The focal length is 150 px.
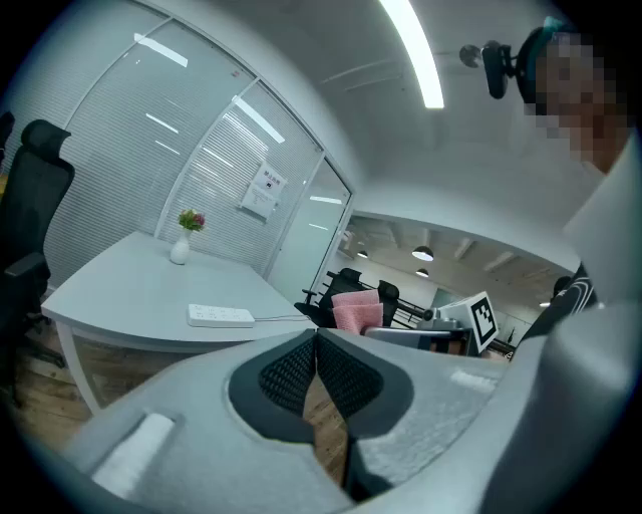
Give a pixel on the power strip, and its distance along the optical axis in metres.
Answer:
(220, 317), 0.424 metres

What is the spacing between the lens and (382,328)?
15.3 centimetres

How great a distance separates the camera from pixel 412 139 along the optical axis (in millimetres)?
2149

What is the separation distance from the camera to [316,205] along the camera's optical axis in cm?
213.2

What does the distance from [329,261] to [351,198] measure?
1233mm

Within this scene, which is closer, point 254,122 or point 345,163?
point 254,122

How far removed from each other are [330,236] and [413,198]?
59.75 inches

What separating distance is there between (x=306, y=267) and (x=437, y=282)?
444.7 centimetres

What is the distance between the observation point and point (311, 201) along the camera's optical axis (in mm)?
2043

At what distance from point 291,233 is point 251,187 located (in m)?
0.775

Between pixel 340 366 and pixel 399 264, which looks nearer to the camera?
pixel 340 366

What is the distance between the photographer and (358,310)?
0.543ft

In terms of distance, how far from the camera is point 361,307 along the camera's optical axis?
167 millimetres

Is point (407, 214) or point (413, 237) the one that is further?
point (413, 237)

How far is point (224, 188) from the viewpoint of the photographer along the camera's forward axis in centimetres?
113.6

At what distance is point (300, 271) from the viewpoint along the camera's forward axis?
2.225 meters

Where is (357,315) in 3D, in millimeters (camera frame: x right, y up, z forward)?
(43, -71, 164)

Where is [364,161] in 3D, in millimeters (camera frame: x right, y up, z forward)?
(864, 1833, 2625)
